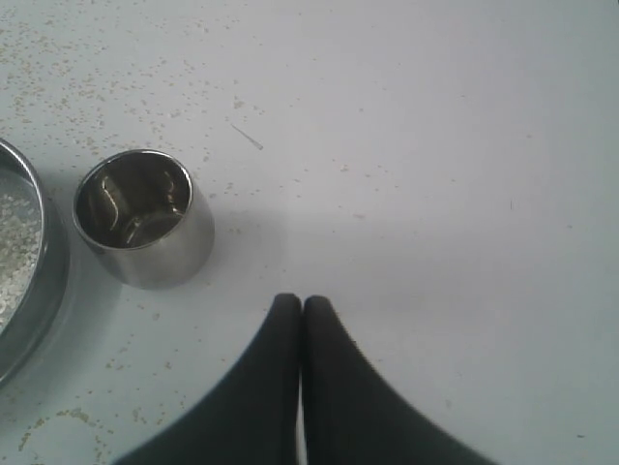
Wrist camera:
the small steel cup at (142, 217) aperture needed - 0.070 meters
